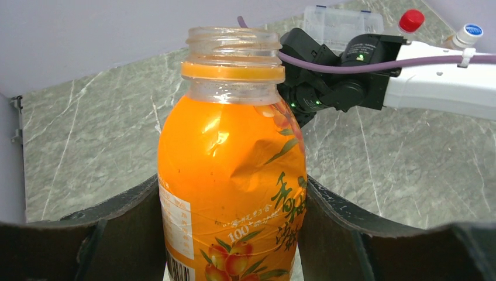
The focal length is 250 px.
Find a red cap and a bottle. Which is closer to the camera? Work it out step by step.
Red cap: pixel (412, 20), depth ≈ 38.6 cm
Bottle: pixel (233, 168), depth ≈ 8.6 cm
Comparison: 8.6 < 38.6
Closer to the camera: bottle
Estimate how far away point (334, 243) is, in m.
0.033
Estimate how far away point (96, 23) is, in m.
0.521
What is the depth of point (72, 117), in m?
0.563
